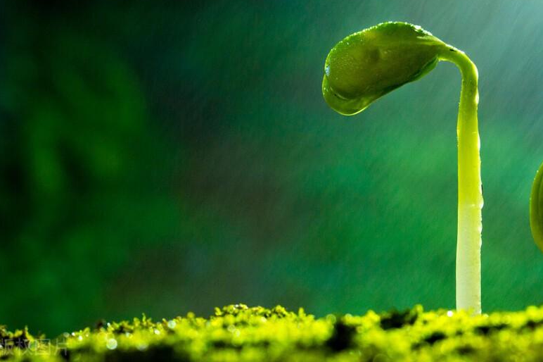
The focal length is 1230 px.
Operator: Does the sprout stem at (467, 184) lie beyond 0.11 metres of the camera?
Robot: yes
